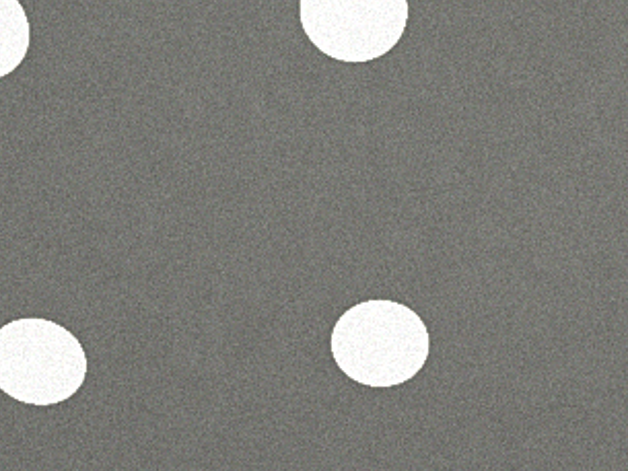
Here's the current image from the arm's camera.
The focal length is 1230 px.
<question>distance camera the point at [505, 85]</question>
<answer>It's 16.6 centimetres away.</answer>
<question>Tell me if the point at [585, 282] is nearer to the camera than 40 centimetres. Write 1 for yes and 0 for no.</question>
<answer>1</answer>
<question>Depth reading at the point at [357, 83]?</question>
<answer>I'd say 16.8 centimetres.</answer>
